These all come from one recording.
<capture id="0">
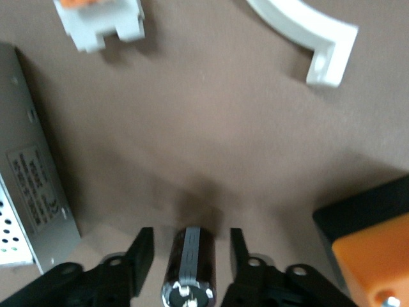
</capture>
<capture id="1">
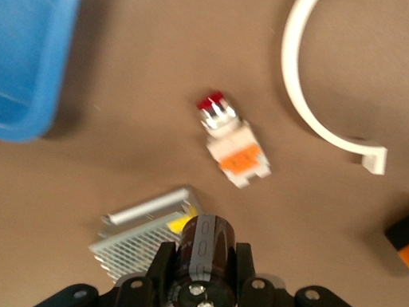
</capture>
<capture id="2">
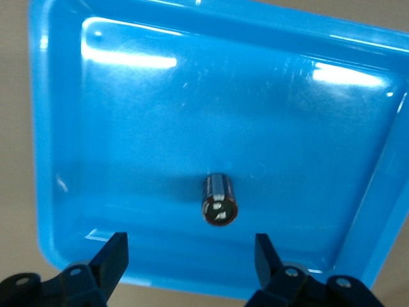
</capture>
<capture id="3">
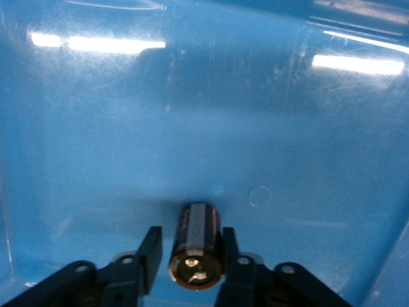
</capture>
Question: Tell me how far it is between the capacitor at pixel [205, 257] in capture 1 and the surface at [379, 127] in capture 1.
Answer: Approximately 216 mm.

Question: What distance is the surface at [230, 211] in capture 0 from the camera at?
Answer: 162 mm from the camera.

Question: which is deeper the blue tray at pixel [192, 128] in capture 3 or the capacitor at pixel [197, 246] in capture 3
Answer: The blue tray is the more distant one.

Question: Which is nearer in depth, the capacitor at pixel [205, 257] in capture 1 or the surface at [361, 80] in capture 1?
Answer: That's the capacitor at pixel [205, 257] in capture 1.

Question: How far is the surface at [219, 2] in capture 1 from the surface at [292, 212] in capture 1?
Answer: Estimated: 201 mm.

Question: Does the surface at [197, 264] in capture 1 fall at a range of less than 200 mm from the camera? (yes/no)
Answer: Yes.

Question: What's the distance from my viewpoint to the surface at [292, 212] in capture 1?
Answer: It's about 302 mm away.

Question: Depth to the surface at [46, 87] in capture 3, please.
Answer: It's about 141 mm away.

